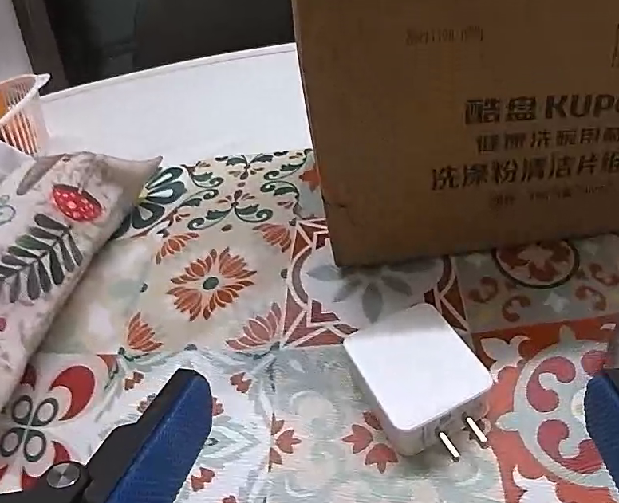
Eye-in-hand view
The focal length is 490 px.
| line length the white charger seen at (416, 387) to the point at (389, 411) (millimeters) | 15 |
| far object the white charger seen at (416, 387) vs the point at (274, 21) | point at (274, 21) |
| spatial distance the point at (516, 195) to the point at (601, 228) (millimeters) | 65 |
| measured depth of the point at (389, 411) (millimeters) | 172 |
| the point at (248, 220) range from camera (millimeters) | 315 |
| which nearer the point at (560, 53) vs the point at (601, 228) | point at (560, 53) |
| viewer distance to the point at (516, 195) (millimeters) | 225 |
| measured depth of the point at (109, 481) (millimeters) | 74 |
